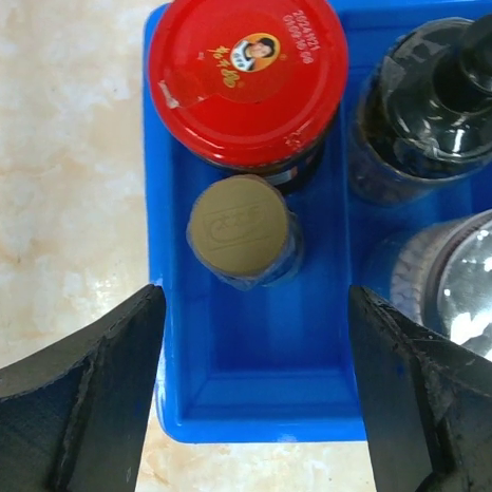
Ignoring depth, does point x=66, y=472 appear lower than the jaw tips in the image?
yes
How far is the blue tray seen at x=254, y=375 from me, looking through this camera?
about 0.273 metres
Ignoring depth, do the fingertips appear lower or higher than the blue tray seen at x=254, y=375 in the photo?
higher
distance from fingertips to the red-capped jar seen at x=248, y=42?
about 0.082 metres
